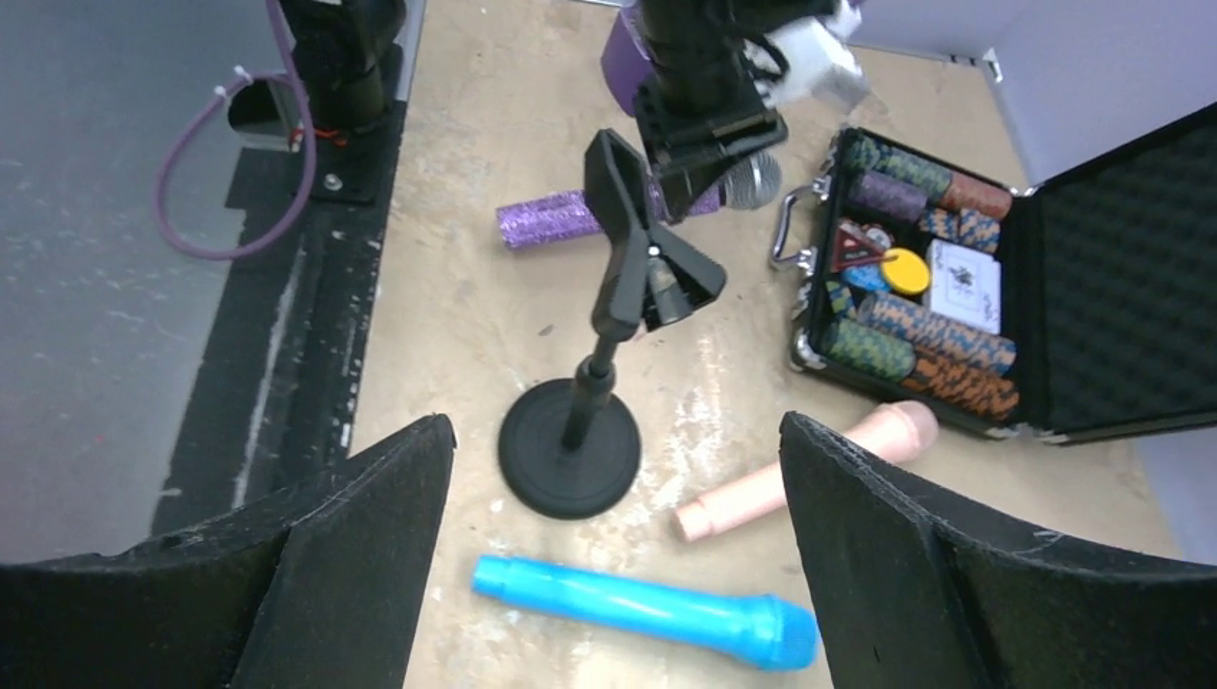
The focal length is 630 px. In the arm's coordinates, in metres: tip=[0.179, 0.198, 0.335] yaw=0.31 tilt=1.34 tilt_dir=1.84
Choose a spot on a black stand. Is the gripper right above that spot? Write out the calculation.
Black stand: pixel (569, 434)
Going straight down, the gripper lands at: (525, 625)
Offset right in the image ≈ 0.019 m
Offset up in the image ≈ 0.121 m
Image right, in the arm's axes = (cos(yaw), sin(yaw)) = (cos(0.31), sin(0.31)) = (0.952, 0.305)
Image up, in the arm's axes = (-sin(yaw), cos(yaw)) = (-0.305, 0.952)
Move = offset right × image right + offset up × image up = 0.019 × (0.952, 0.305) + 0.121 × (-0.305, 0.952) = (-0.019, 0.121) m
Goal = tip + move = (0.179, 0.198) + (-0.019, 0.121) = (0.160, 0.319) m
Distance to move = √((-0.019)² + 0.121²) = 0.122 m
Lined up (within 0.02 m)? 0.122 ≥ 0.02, so no
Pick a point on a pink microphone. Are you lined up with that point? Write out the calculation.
Pink microphone: pixel (893, 434)
Going straight down, the gripper lands at: (525, 625)
Offset right in the image ≈ 0.277 m
Offset up in the image ≈ 0.140 m
Image right, in the arm's axes = (cos(yaw), sin(yaw)) = (cos(0.31), sin(0.31)) = (0.952, 0.305)
Image up, in the arm's axes = (-sin(yaw), cos(yaw)) = (-0.305, 0.952)
Move = offset right × image right + offset up × image up = 0.277 × (0.952, 0.305) + 0.140 × (-0.305, 0.952) = (0.221, 0.218) m
Goal = tip + move = (0.179, 0.198) + (0.221, 0.218) = (0.400, 0.416) m
Distance to move = √(0.221² + 0.218²) = 0.310 m
Lined up (within 0.02 m)? 0.310 ≥ 0.02, so no
